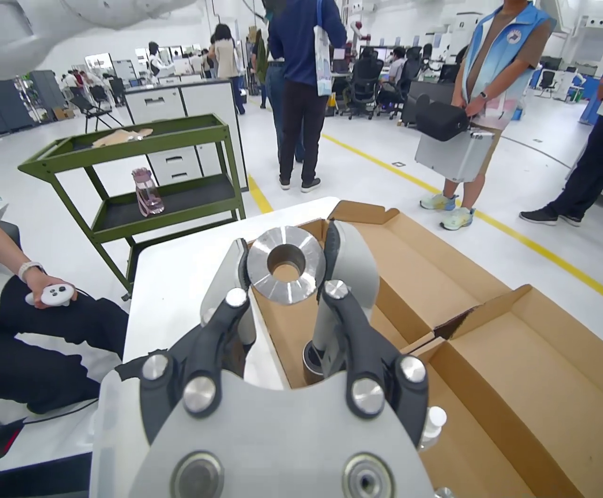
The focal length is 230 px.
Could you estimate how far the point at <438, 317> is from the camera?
About 0.33m.
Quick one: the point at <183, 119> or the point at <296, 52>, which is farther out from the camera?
The point at <296, 52>.
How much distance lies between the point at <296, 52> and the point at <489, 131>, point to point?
About 1.25m.
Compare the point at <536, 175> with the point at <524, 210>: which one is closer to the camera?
The point at <524, 210>.
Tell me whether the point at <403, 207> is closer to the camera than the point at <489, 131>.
No.
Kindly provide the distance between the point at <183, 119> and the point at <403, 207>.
About 1.54m.
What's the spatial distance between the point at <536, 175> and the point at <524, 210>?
About 0.86m.
